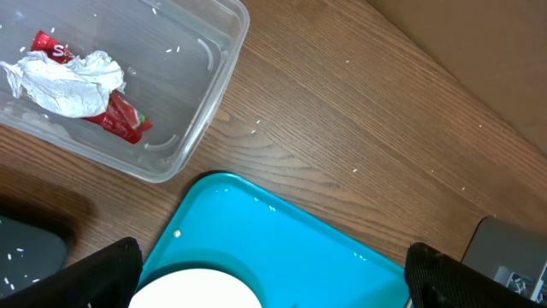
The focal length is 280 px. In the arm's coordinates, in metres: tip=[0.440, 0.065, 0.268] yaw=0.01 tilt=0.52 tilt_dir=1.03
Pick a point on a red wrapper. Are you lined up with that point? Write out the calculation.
Red wrapper: at (122, 121)
Where the gripper would land: (212, 177)
Offset right in the picture ≈ -0.097 m
Offset up in the picture ≈ 0.065 m
Picture right, in the arm's axes = (cos(yaw), sin(yaw)) = (cos(0.01), sin(0.01)) = (1.000, 0.010)
Picture up, in the arm's axes = (-sin(yaw), cos(yaw)) = (-0.010, 1.000)
Move = offset right × picture right + offset up × picture up = -0.097 × (1.000, 0.010) + 0.065 × (-0.010, 1.000) = (-0.098, 0.064) m
Target = tip + move = (0.440, 0.065) + (-0.098, 0.064) = (0.342, 0.129) m
Distance to move = √((-0.098)² + 0.064²) = 0.117 m
Lined up (within 0.02 m)? 0.117 ≥ 0.02, so no
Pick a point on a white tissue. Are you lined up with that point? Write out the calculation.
White tissue: at (69, 86)
Where the gripper would land: (212, 177)
Offset right in the picture ≈ -0.139 m
Offset up in the picture ≈ 0.093 m
Picture right, in the arm's axes = (cos(yaw), sin(yaw)) = (cos(0.01), sin(0.01)) = (1.000, 0.010)
Picture up, in the arm's axes = (-sin(yaw), cos(yaw)) = (-0.010, 1.000)
Move = offset right × picture right + offset up × picture up = -0.139 × (1.000, 0.010) + 0.093 × (-0.010, 1.000) = (-0.140, 0.092) m
Target = tip + move = (0.440, 0.065) + (-0.140, 0.092) = (0.300, 0.157) m
Distance to move = √((-0.140)² + 0.092²) = 0.168 m
Lined up (within 0.02 m)? 0.168 ≥ 0.02, so no
